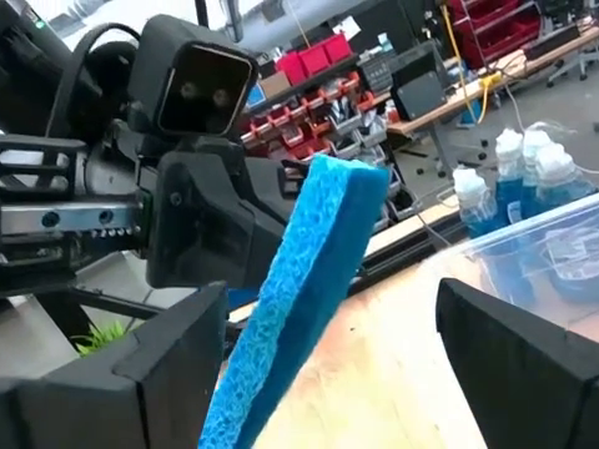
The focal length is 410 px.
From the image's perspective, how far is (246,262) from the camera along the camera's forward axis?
0.528 ft

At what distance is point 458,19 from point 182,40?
4970 millimetres

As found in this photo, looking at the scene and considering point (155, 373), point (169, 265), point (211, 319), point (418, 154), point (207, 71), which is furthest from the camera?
point (418, 154)

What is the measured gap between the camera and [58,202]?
150mm

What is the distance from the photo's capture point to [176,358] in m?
0.07

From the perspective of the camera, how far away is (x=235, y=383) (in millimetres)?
108

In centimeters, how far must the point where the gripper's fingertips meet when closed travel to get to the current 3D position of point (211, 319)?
3.4

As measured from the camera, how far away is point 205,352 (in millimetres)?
86

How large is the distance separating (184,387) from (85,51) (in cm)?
19.9

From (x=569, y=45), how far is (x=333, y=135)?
1.31 m

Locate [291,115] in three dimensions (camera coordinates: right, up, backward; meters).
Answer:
(-0.045, 0.587, -2.173)

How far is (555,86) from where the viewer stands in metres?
3.90

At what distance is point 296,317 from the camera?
0.10 meters

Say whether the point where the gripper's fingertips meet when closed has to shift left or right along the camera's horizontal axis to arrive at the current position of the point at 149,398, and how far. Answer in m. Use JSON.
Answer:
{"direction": "left", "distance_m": 0.031}

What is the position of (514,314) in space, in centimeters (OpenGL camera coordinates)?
(4.4, -1.9, -8.3)

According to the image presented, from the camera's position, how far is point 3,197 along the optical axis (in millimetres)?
134

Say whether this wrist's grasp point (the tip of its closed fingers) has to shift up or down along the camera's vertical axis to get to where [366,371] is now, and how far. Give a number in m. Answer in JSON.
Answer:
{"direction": "down", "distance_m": 0.158}

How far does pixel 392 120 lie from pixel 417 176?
124.8 cm

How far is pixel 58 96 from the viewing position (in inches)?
7.87

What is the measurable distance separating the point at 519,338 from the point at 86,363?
0.242ft

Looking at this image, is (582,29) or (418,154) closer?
(582,29)

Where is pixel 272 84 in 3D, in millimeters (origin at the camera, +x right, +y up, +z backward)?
(-145, 754, -2166)

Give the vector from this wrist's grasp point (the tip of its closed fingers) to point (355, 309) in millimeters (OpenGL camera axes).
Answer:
(77, -112, -514)

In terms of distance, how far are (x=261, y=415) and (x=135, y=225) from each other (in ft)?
0.33

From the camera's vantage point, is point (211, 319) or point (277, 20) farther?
point (277, 20)

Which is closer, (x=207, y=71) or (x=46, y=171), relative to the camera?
(x=46, y=171)

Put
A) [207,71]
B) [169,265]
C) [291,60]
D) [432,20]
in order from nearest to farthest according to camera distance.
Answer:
[169,265] < [207,71] < [291,60] < [432,20]
